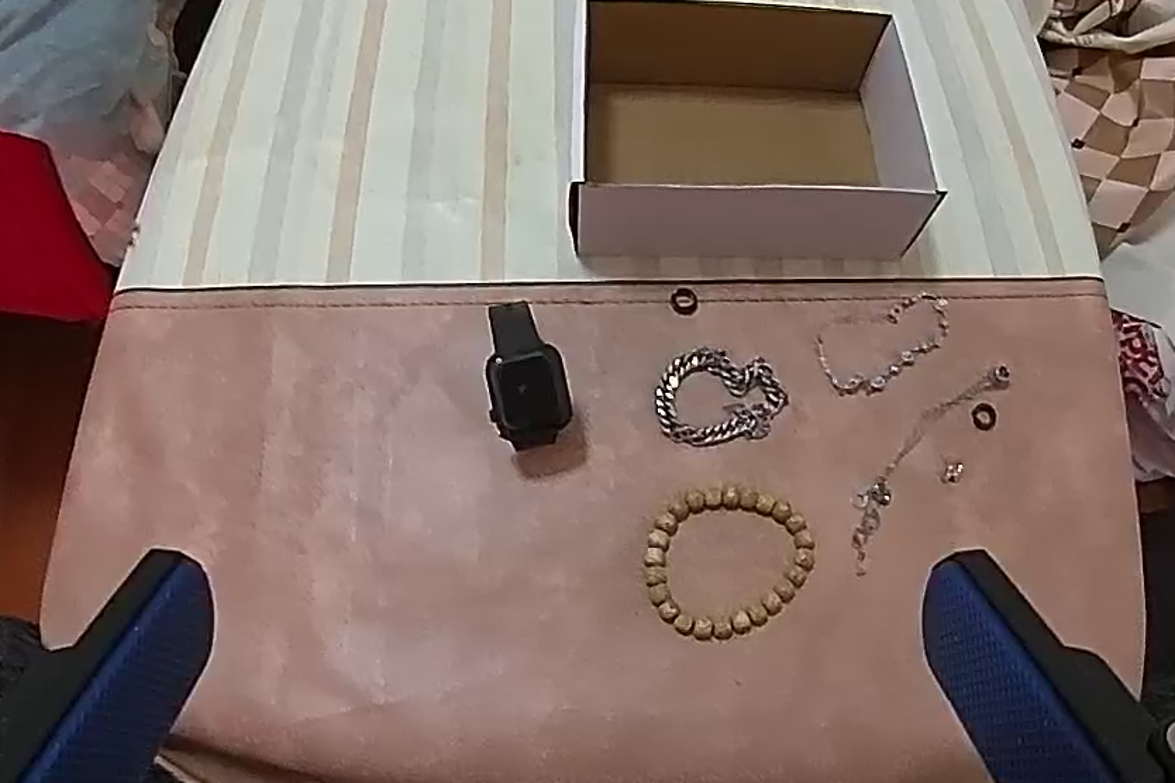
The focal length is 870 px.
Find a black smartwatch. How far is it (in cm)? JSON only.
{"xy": [529, 400], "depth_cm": 37.4}
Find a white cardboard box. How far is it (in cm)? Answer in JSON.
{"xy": [724, 126], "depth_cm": 48.6}
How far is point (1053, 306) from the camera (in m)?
0.438
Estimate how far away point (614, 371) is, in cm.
42.6
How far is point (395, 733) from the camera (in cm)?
35.2
